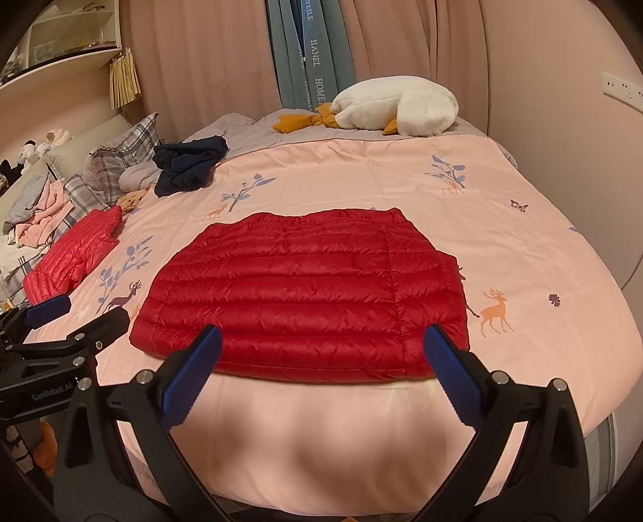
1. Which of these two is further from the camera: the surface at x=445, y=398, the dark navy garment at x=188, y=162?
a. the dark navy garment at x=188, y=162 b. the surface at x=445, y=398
a. the dark navy garment at x=188, y=162
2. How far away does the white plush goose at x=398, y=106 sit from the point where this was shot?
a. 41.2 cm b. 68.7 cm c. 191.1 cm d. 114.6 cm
b. 68.7 cm
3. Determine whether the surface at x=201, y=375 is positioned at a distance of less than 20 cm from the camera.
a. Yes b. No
a. Yes
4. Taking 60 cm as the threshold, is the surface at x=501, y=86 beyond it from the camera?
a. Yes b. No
a. Yes
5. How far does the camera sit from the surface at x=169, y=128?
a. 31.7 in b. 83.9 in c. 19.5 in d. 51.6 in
d. 51.6 in
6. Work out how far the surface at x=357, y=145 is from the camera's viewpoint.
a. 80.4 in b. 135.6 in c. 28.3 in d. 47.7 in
c. 28.3 in
